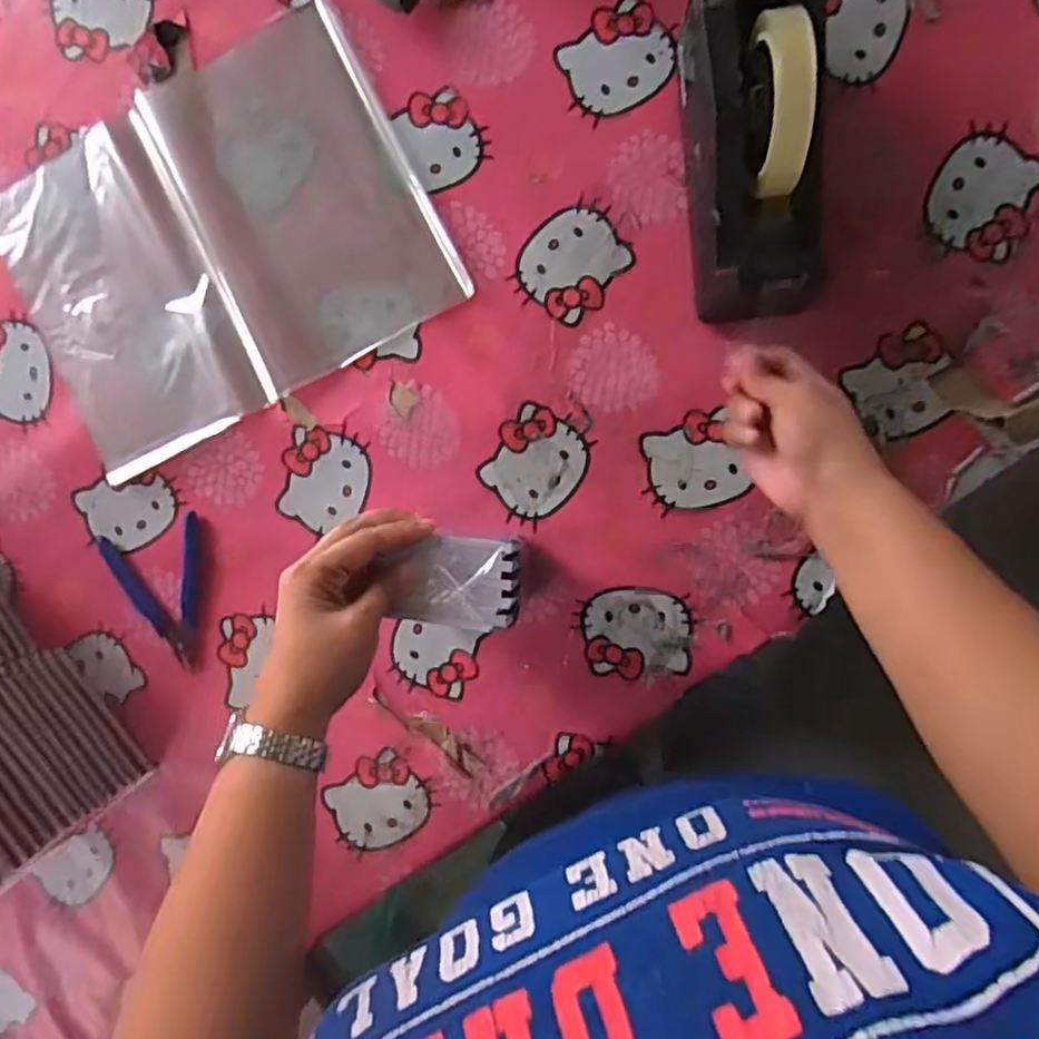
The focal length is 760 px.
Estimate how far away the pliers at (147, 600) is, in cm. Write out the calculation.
Edges: (190, 513), (189, 666)
Real size parallel to the image plane ≈ 12.7 cm
Size in the image = √((190 − 189)² + (666 − 513)²) = 153 px
Distance from the camera = focal length × real size ÷ size in the image = 760 × 12.7 ÷ 153 = 63.1 cm
